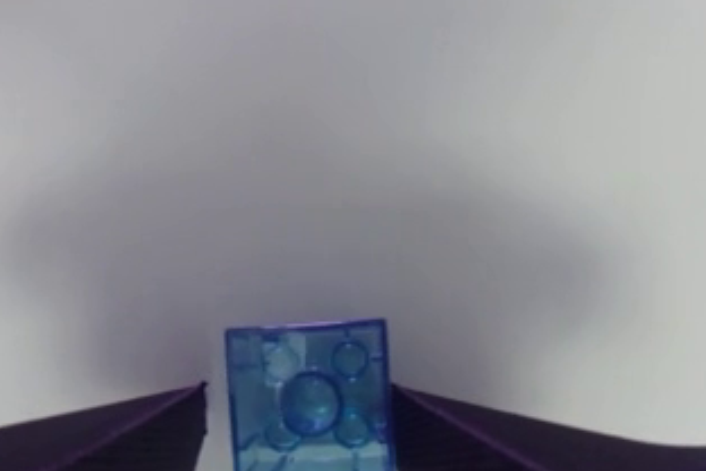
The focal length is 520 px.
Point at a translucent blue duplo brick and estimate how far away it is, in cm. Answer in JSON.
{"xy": [306, 367], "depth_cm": 10.5}
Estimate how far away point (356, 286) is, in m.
0.121
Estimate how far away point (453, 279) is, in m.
0.119
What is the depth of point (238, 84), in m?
0.134
